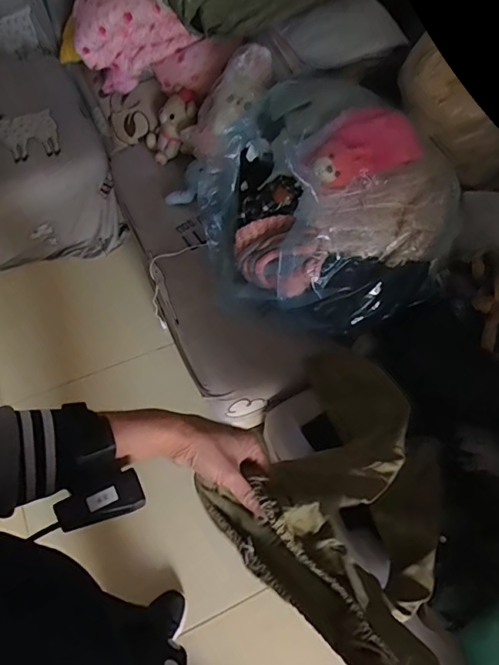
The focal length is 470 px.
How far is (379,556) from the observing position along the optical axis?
83.5 cm

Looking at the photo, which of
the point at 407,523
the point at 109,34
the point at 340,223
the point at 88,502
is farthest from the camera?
the point at 109,34

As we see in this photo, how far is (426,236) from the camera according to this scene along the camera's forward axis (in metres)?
1.020

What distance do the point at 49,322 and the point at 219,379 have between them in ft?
2.481

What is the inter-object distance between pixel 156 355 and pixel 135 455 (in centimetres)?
113.7

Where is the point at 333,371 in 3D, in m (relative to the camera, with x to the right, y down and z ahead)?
(0.193, 0.090, 1.075)

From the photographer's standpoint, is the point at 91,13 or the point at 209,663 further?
the point at 91,13

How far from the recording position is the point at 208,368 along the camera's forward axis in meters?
1.151

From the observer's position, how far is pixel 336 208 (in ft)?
3.332

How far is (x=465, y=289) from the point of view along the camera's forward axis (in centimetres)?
109.8

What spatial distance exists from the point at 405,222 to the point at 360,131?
21.3cm

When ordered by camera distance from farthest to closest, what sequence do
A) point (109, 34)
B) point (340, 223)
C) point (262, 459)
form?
point (109, 34)
point (340, 223)
point (262, 459)

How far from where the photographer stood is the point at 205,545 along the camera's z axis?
119.4cm

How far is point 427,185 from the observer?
1013 millimetres

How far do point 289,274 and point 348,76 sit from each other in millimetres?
602

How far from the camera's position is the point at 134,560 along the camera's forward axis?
3.802 ft

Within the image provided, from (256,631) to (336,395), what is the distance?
24.25 inches

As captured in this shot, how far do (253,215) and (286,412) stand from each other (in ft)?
1.552

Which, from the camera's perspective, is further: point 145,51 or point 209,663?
point 145,51

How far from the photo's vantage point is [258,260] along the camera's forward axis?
3.619 ft

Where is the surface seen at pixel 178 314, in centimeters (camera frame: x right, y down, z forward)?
(-18.8, -4.8, 122.8)

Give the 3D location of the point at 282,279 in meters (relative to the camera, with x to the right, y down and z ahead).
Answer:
(0.077, -0.123, 1.074)
